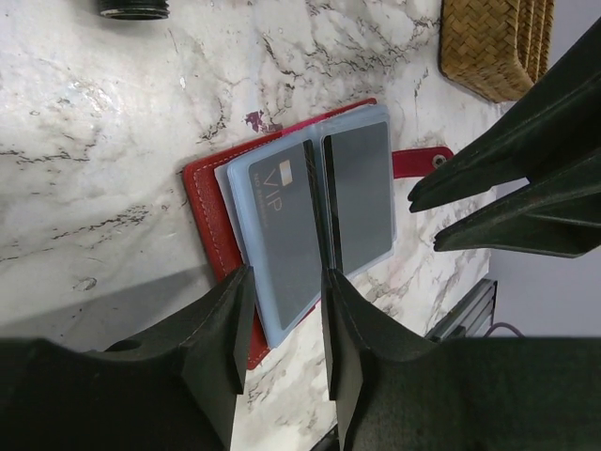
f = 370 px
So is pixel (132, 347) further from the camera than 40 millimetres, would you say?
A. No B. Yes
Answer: B
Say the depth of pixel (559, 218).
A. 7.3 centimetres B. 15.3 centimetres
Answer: B
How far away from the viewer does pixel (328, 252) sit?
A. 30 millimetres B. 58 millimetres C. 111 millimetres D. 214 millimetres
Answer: D
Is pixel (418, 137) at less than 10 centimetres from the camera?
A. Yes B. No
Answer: B
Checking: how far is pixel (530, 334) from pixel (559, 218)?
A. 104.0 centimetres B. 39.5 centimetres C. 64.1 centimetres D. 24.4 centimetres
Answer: C
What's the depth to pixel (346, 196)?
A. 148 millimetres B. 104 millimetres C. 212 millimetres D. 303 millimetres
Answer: C
